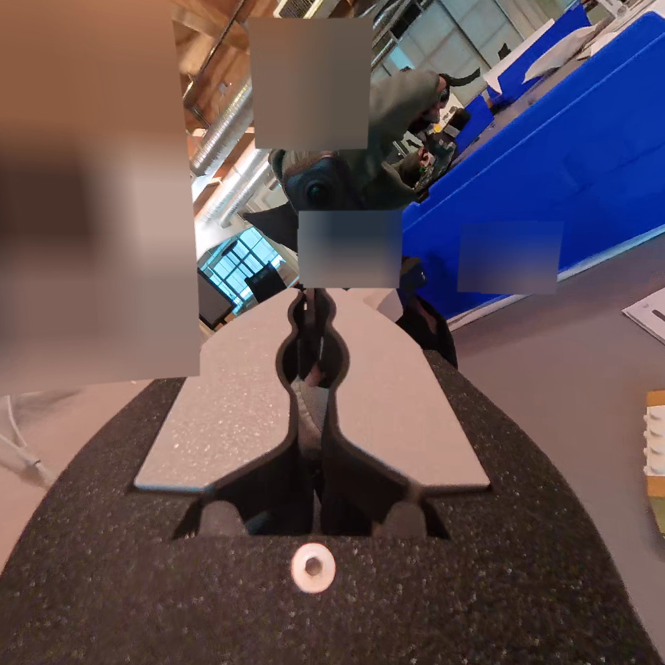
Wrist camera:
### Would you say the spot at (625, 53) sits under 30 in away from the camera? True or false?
True.

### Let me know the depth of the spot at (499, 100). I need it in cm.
Roughly 131.0 cm.

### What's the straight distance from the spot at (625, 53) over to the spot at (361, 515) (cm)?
Roughly 45.4 cm.

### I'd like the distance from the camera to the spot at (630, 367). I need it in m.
Roughly 0.193 m.

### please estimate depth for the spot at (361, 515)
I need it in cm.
Roughly 20.4 cm.

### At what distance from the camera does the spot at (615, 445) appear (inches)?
Roughly 6.6 in.

